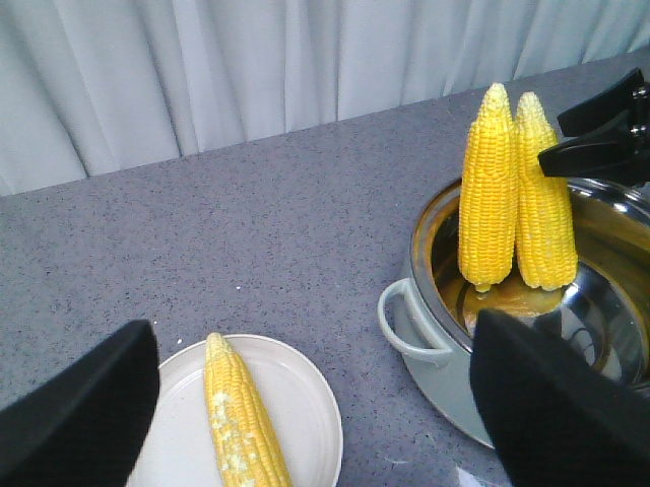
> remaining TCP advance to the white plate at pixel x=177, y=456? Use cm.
23.1 cm.
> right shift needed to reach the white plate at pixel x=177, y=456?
No.
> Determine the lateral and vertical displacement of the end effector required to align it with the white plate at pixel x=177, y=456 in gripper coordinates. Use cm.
11.2 cm to the left, 27.5 cm down.
